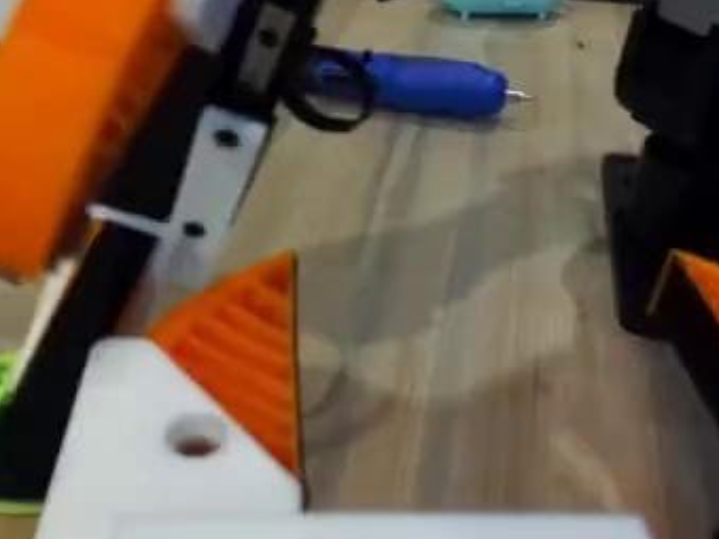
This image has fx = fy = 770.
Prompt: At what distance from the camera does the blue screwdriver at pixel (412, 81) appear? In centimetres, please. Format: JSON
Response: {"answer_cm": 62.5}

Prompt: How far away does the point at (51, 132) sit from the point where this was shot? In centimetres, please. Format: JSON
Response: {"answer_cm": 13.4}

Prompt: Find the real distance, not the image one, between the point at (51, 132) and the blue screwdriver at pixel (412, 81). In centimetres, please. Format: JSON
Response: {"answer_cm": 51.7}

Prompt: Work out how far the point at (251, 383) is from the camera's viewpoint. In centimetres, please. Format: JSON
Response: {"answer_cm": 14.3}

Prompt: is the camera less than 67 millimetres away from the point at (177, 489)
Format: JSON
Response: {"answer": false}

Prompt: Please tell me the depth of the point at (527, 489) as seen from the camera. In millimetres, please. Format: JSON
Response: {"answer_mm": 355}

